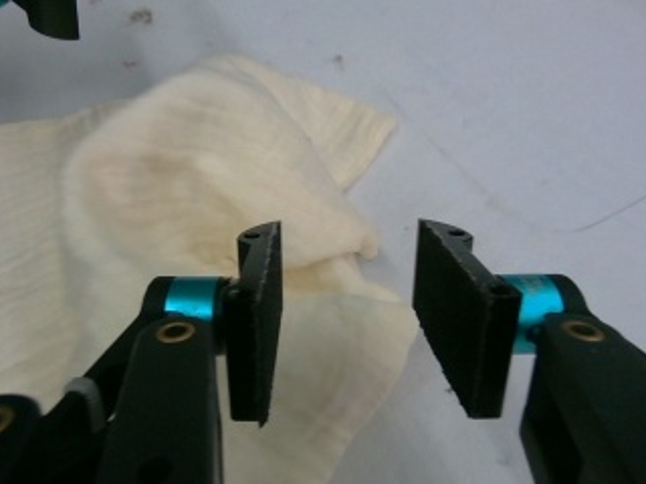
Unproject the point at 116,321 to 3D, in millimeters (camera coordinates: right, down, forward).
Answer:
(-77, 30, 159)

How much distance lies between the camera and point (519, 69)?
24.7 cm

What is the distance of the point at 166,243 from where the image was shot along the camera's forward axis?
0.19m

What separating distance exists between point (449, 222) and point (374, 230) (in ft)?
0.11

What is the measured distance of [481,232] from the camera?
192mm

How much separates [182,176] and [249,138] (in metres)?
0.03

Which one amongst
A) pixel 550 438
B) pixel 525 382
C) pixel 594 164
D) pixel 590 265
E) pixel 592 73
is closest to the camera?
pixel 550 438

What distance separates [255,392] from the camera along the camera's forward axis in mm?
71

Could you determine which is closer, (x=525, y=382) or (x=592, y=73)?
(x=525, y=382)

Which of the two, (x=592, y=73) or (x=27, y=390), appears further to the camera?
(x=592, y=73)

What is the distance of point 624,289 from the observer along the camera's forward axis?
6.87 inches

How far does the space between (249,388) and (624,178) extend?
205 millimetres

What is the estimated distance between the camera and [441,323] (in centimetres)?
9.2

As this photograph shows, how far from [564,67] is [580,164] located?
0.07 meters

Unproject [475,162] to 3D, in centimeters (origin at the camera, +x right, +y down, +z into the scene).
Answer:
(7.3, -3.8, 21.4)

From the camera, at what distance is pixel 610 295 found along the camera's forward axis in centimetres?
17.4

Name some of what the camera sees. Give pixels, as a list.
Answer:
- cloth (130,202)

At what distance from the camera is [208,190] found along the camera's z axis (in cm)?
18.9
